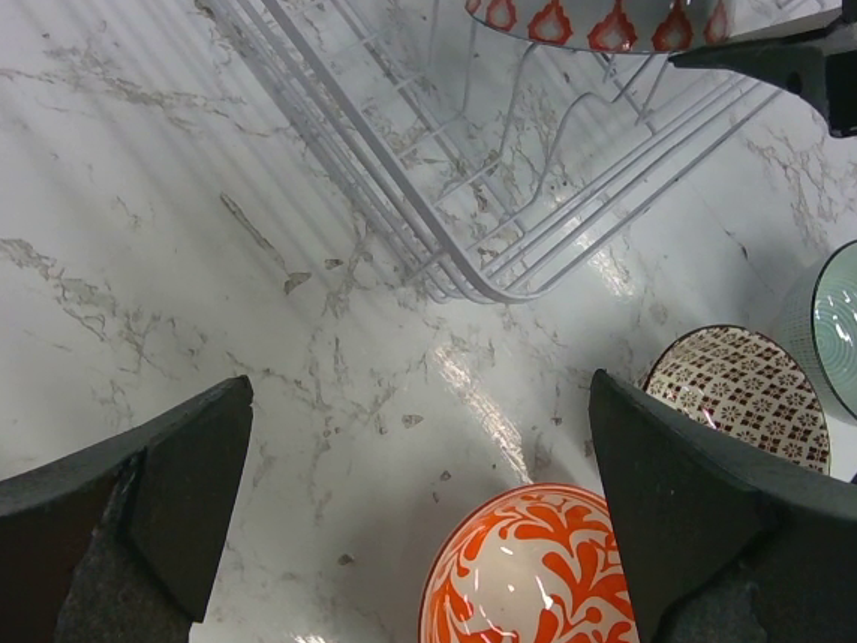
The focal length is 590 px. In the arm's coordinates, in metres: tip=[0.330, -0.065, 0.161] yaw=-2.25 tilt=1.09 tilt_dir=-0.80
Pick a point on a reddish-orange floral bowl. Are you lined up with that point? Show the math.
Reddish-orange floral bowl: pixel (525, 592)
Going straight down, the gripper lands at: (352, 412)
Offset right in the image ≈ 0.087 m
Offset up in the image ≈ -0.088 m
Image right, in the arm's axes = (cos(yaw), sin(yaw)) = (cos(-2.25), sin(-2.25)) = (-0.628, -0.778)
Image up, in the arm's axes = (-sin(yaw), cos(yaw)) = (0.778, -0.628)
Move = offset right * image right + offset up * image up = 0.087 * (-0.628, -0.778) + (-0.088) * (0.778, -0.628) = (-0.123, -0.012) m
Target = tip + move = (0.330, -0.065) + (-0.123, -0.012) = (0.207, -0.077) m
Distance to move = sqrt((-0.123)^2 + (-0.012)^2) = 0.124 m
Lined up (within 0.02 m)? 0.124 >= 0.02, so no
